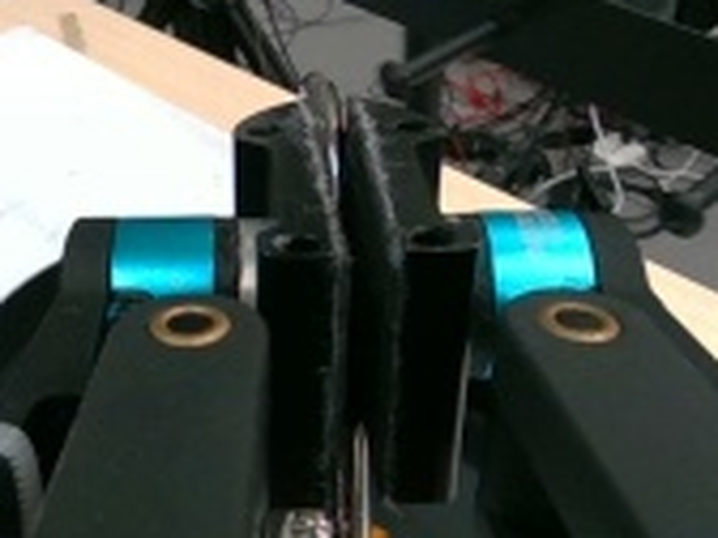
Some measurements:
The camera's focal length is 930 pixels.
From the viewpoint of this shot, is pixel (74,151) under 100 centimetres away? yes
So which is further, pixel (23,74) or pixel (455,527)? pixel (23,74)
Give me the depth of pixel (14,228). Measure in cm. Round it. Say it as you would aloud. forty-five centimetres
What's the camera depth reading for pixel (121,147), in cm? Round it. Say it as you would aloud. fifty-one centimetres
how far away is pixel (587,40) from the camera in this shot
Measure in cm. Round it. Say it as you would aloud. twenty-one centimetres
